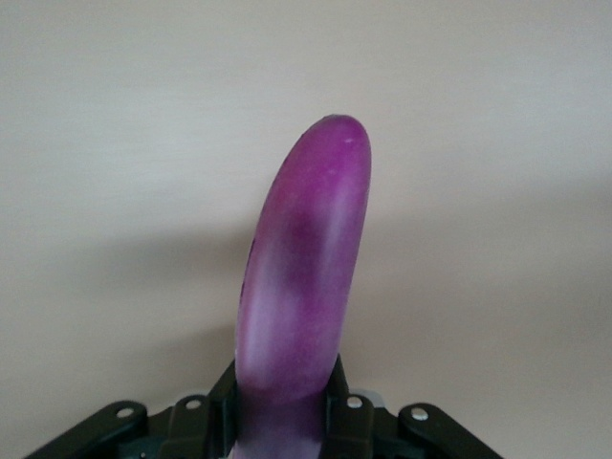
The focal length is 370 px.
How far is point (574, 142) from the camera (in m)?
0.260
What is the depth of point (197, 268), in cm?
21.6
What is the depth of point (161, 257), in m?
0.211
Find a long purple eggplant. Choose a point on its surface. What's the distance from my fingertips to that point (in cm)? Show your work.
Where the fingertips would meet: pixel (285, 373), depth: about 16.4 cm
Long purple eggplant: pixel (300, 265), depth: about 10.7 cm
Forward = object depth - fingertip depth = 10.7 - 16.4 = -5.7 cm
Right of the fingertips: about 0.8 cm
Down from the fingertips: about -5.3 cm
Total distance = sqrt(forward^2 + right^2 + down^2) = sqrt((-5.7)^2 + 0.8^2 + (-5.3)^2) = 7.8 cm
